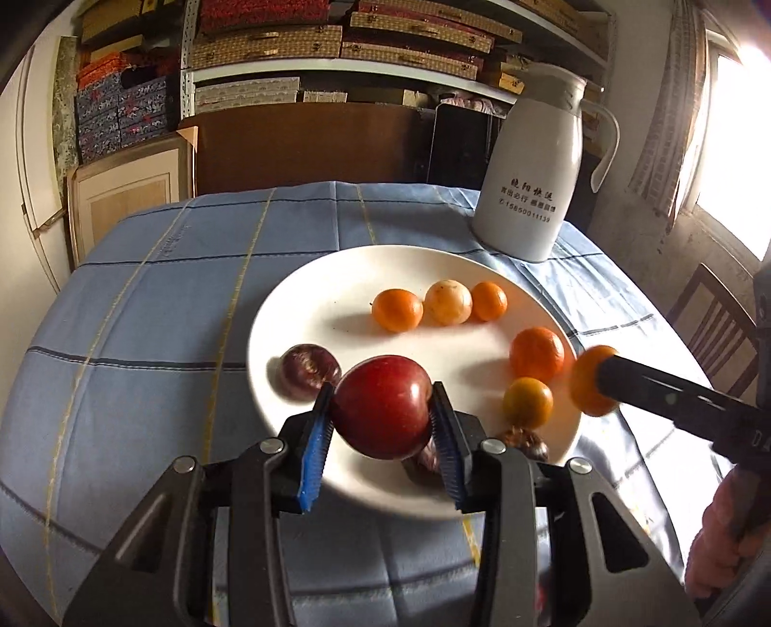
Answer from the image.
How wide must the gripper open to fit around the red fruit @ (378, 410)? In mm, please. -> Around 36 mm.
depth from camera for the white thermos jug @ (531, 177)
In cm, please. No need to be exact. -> Around 33 cm.
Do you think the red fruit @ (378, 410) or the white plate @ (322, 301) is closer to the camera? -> The red fruit.
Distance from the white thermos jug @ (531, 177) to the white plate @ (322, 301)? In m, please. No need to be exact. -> Around 0.31 m.
